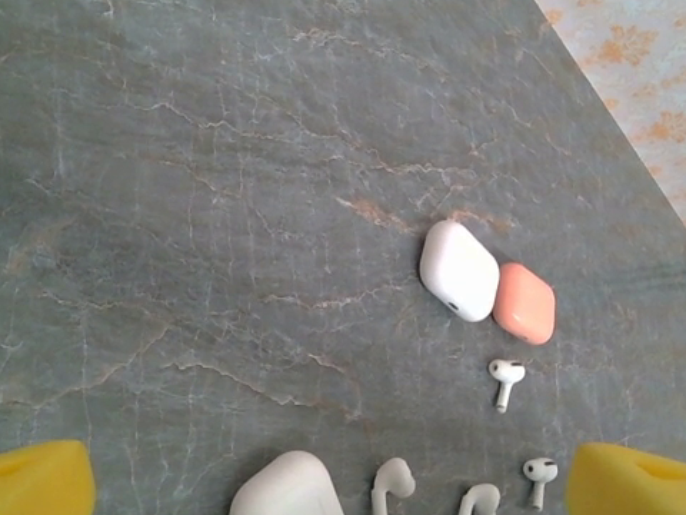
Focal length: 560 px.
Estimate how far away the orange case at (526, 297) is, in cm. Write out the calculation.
Physical size ≈ 4.3 cm
Opposite edges: (520, 337), (531, 272)
Size in the image = sqrt((531 - 520)^2 + (337 - 272)^2) = 66 px
Depth = focal length * physical size / size in the image = 560 * 4.3 / 66 = 36.5 cm
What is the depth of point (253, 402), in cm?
22.4
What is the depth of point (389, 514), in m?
0.268
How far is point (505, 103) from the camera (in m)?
0.428
